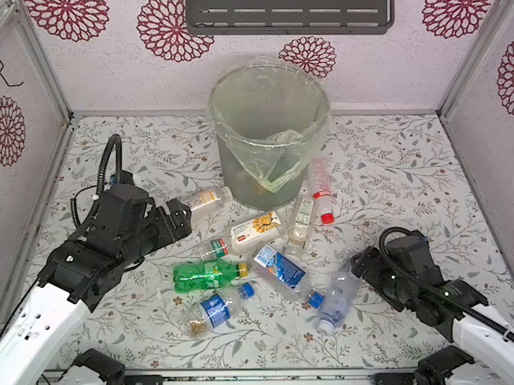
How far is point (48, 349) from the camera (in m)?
0.463
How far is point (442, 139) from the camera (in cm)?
118.0
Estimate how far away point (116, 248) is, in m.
0.545
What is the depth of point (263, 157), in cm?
80.5
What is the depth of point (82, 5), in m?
1.003
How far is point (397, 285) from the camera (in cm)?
70.8
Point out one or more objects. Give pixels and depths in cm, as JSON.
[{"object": "white bottle red cap", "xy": [319, 176], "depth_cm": 102.0}, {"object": "grey mesh waste bin", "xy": [269, 129], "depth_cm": 80.9}, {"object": "translucent green bin liner", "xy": [283, 110], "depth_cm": 97.0}]
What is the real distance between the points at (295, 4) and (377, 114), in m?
0.482
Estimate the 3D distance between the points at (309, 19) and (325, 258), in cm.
56.5
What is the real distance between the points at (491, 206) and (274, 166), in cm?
66.5
